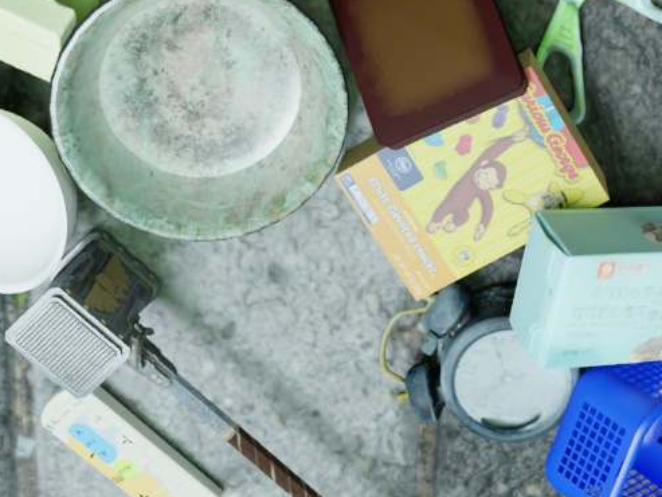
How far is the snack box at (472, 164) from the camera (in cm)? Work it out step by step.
Edge pixels: (372, 235), (573, 122)
Physical size ≈ 13.1 cm
Size in the image = √((573 - 372)² + (235 - 122)²) = 231 px
Focal length ≈ 1230 px
Depth = focal length · physical size / size in the image = 1230 · 13.1 / 231 = 69.8 cm
